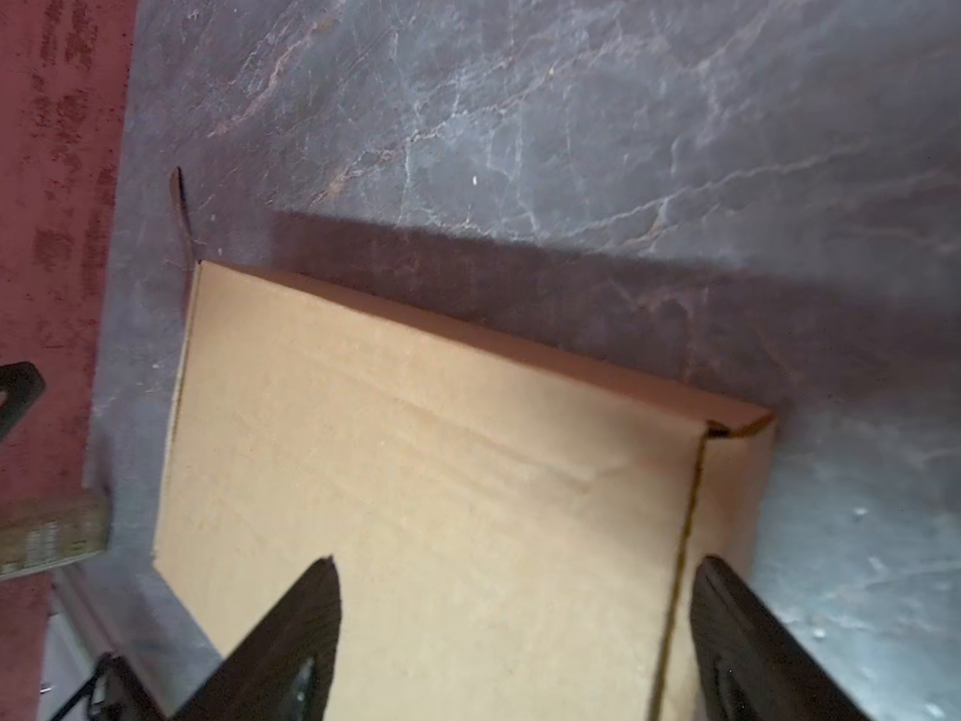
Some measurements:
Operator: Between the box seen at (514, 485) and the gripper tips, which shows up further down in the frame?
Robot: The gripper tips.
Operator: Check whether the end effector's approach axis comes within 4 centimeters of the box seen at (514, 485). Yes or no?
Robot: yes
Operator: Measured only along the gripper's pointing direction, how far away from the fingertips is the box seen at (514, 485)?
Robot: About 4.4 centimeters.
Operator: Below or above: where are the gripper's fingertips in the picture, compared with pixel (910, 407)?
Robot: Below.
